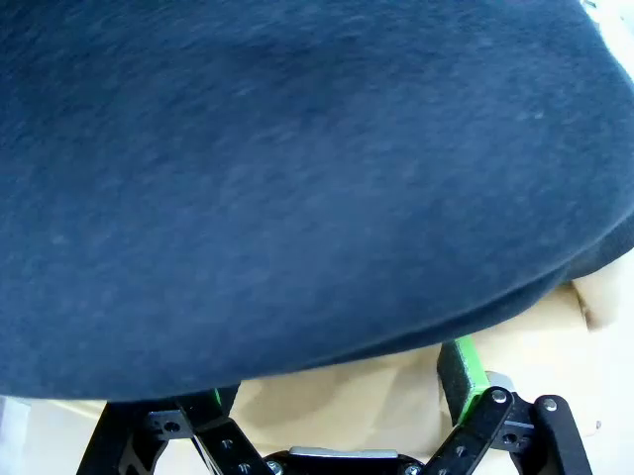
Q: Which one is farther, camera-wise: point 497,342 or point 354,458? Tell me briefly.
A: Given point 497,342 and point 354,458, the farther one from the lens is point 497,342.
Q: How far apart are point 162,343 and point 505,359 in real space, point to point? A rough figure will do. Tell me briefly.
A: The estimated distance from point 505,359 to point 162,343 is 152 millimeters.
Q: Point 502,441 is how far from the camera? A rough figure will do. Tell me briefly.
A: The distance between the lens and point 502,441 is 86 millimeters.
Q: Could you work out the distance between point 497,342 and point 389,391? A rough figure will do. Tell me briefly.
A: Measured point to point, point 497,342 and point 389,391 are 59 millimeters apart.
